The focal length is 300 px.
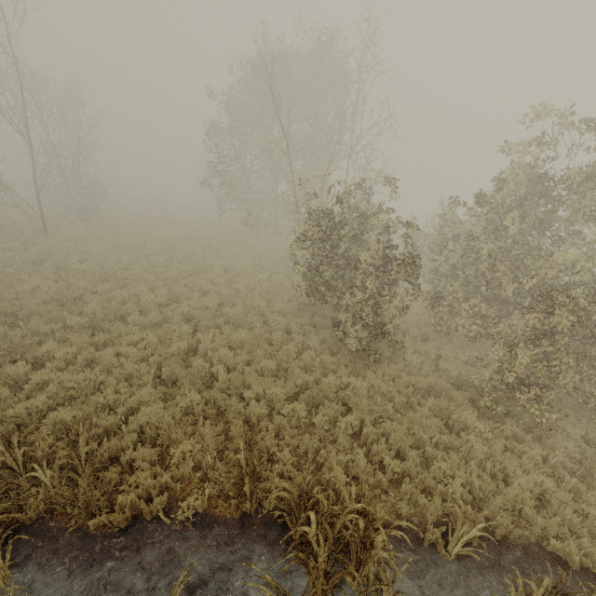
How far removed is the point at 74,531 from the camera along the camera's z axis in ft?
14.9

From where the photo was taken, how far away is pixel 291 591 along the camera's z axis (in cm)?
417

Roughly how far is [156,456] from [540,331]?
8.14 metres

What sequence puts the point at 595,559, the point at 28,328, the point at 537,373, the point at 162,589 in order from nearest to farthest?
1. the point at 162,589
2. the point at 595,559
3. the point at 537,373
4. the point at 28,328

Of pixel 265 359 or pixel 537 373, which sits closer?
pixel 537 373

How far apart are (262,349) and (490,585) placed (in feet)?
20.4

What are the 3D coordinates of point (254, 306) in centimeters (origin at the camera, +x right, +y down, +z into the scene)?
(-171, 35, 1174)

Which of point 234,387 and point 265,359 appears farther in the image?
point 265,359

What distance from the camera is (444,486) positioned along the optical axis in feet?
18.9

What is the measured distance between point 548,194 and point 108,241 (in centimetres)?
2106

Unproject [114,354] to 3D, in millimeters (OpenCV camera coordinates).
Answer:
(-5053, 1548, 8188)

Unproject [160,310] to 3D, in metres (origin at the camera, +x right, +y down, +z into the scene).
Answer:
(-5.10, 0.47, 11.06)

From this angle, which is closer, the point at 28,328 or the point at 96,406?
the point at 96,406

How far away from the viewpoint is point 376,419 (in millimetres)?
6812

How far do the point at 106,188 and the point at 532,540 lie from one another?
29.6 meters

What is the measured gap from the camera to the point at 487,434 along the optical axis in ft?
20.8

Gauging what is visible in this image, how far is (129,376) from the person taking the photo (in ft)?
25.2

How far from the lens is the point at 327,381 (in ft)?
25.2

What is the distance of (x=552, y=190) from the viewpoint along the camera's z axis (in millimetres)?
8219

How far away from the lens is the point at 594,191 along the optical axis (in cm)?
717

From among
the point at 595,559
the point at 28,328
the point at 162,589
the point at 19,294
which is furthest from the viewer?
the point at 19,294

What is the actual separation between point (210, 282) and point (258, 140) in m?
14.2

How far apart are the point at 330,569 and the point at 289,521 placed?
1005mm
